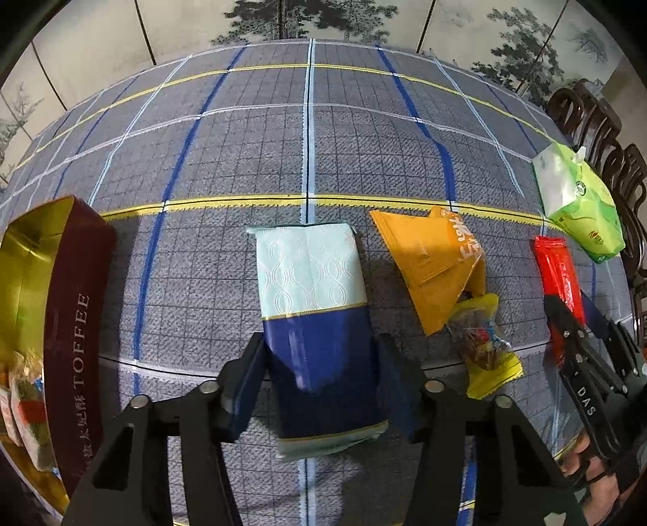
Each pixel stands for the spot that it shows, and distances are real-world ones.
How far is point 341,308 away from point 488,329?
83 mm

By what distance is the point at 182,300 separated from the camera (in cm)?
12.7

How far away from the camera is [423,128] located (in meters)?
0.189

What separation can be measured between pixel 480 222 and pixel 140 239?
24.7cm

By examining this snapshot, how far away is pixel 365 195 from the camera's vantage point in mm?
157

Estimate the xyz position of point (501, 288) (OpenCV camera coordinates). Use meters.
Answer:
(0.126, 0.010, 0.142)

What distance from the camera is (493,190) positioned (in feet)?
0.553

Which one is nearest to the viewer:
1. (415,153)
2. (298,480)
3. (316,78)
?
(298,480)

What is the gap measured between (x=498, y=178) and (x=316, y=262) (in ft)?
0.643

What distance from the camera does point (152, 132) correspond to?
176mm

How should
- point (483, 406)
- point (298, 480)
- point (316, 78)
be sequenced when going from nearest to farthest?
point (483, 406) → point (298, 480) → point (316, 78)

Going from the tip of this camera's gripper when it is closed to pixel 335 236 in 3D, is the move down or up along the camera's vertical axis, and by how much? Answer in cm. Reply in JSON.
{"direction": "up", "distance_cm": 5.4}

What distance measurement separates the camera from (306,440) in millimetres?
95

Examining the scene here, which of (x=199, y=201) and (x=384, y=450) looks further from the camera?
(x=199, y=201)

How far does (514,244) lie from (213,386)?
0.218 m

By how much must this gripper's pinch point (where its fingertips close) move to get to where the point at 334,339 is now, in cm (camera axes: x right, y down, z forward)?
(0.6, -0.6, -2.2)

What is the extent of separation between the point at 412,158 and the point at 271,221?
119 mm

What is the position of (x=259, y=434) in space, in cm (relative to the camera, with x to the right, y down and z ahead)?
(-3.3, 8.3, 10.8)

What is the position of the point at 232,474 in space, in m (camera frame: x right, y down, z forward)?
(-0.050, 0.109, 0.098)

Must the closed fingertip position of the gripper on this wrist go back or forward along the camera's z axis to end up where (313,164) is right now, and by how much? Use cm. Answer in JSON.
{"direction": "forward", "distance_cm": 3.3}

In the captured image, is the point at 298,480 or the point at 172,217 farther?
the point at 172,217

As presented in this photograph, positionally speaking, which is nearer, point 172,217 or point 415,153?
point 172,217

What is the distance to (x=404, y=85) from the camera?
0.220m

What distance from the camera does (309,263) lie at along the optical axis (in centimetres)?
12.0

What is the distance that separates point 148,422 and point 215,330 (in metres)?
0.072

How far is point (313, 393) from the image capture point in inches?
3.99

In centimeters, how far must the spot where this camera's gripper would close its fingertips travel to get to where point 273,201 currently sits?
9.0
